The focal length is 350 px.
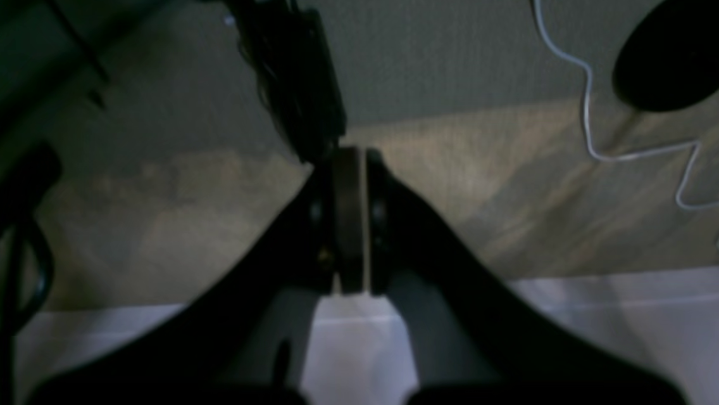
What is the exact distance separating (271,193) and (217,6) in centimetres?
40.3

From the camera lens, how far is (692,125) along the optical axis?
0.681 meters

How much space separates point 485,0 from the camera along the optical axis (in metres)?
0.519

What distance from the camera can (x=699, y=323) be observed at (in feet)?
3.206

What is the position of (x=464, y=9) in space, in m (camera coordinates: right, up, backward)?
(0.162, 0.296, -0.528)

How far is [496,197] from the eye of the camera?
82.3 cm

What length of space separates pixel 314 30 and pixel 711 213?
3.528 ft

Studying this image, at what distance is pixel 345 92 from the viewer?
61.9cm

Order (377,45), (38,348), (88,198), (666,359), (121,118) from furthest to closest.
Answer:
1. (38,348)
2. (666,359)
3. (88,198)
4. (121,118)
5. (377,45)

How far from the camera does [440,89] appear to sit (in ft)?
2.045

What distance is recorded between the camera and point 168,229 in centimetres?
89.9

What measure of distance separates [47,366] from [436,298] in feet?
4.994

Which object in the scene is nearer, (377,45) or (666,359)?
(377,45)

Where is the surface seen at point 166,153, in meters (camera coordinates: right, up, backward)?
(-0.405, 0.104, -0.727)

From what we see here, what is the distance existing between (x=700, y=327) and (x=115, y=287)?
1.743 meters

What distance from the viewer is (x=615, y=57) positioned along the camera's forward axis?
22.99 inches

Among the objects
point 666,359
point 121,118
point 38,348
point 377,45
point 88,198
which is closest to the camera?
point 377,45

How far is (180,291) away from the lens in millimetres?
1110

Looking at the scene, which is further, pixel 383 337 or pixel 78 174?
pixel 383 337

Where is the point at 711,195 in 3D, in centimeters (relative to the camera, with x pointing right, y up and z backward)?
(85.8, 1.7, -82.7)

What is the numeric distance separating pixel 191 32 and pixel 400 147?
418 millimetres

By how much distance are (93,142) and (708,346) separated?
1.618 metres

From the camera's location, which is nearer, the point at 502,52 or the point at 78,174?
the point at 502,52
